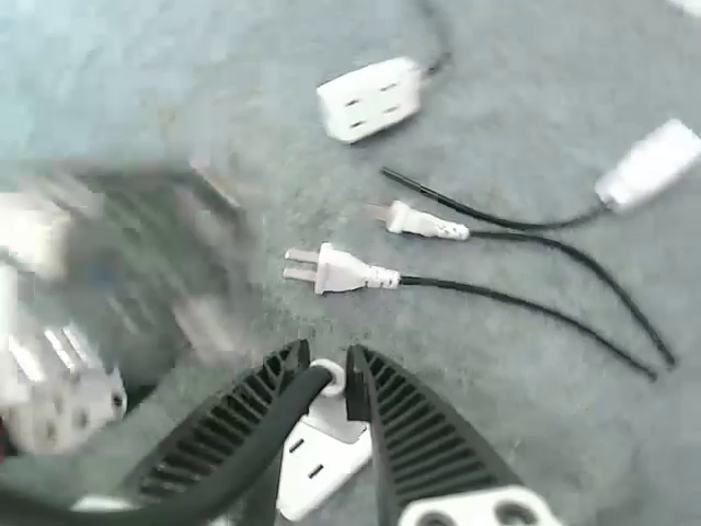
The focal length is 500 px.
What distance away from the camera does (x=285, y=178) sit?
10.08 inches

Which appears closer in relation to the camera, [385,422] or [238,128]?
[385,422]

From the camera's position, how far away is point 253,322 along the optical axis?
22.7 cm

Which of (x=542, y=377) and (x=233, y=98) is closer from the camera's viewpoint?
(x=542, y=377)

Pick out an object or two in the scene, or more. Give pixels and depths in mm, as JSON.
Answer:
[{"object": "white outlet socket", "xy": [312, 461], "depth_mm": 200}]

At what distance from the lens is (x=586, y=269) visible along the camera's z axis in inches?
9.52

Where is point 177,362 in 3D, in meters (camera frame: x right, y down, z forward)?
(-0.073, 0.045, 0.216)

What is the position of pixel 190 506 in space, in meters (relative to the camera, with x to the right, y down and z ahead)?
(-0.022, 0.035, 0.071)

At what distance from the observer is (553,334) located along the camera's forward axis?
22.9cm

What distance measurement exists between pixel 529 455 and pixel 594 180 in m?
0.142

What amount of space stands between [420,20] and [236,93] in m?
0.121

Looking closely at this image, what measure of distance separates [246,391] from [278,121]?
0.196 metres

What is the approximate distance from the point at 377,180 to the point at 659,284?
14.5 centimetres

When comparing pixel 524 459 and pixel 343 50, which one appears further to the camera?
pixel 343 50

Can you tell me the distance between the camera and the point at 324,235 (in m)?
0.245

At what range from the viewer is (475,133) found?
0.265 m

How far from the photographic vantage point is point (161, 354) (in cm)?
21.7

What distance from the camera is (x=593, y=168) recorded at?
261mm
